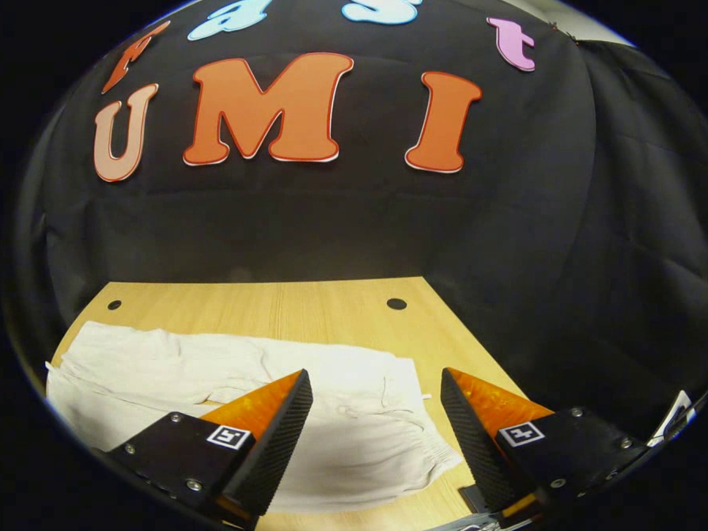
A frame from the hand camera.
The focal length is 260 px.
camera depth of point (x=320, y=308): 601 millimeters.
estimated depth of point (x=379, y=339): 512 millimeters.
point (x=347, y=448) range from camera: 255 millimeters.
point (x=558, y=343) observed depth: 553 millimeters.
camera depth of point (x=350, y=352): 452 millimeters.
